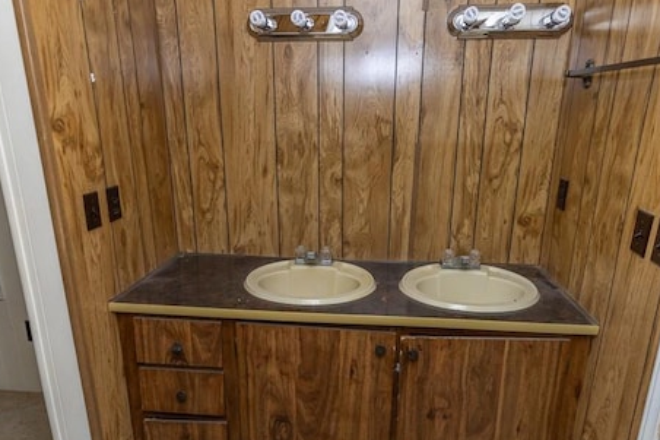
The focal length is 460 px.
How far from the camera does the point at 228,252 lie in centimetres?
202

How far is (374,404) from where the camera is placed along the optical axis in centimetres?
150

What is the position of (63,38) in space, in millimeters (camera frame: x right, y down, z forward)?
(-726, -490, 1311)

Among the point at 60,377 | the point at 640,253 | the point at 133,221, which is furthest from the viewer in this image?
the point at 133,221

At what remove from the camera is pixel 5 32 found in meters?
1.20

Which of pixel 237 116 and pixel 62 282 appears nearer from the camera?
pixel 62 282

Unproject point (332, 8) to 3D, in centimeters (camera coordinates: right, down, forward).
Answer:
(1, -77, 174)

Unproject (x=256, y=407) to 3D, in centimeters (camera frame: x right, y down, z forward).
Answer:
(-26, 65, 157)

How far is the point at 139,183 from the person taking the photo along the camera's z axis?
171 cm

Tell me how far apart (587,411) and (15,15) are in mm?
1939

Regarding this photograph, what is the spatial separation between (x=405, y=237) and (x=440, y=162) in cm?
33

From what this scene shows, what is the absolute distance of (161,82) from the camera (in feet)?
6.17

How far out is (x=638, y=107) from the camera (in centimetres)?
121

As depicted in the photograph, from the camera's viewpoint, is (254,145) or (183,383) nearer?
(183,383)

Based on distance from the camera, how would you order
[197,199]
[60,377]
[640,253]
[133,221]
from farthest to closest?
[197,199] → [133,221] → [60,377] → [640,253]

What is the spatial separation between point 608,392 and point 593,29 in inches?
44.7

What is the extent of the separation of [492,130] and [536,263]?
0.58 metres

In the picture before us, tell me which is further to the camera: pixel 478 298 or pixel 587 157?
pixel 478 298

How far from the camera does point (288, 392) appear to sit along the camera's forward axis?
1.54 metres

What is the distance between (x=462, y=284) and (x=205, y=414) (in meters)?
1.08

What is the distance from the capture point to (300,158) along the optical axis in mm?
1894

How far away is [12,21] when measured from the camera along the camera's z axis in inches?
47.1

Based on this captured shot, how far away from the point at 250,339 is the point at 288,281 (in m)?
0.40
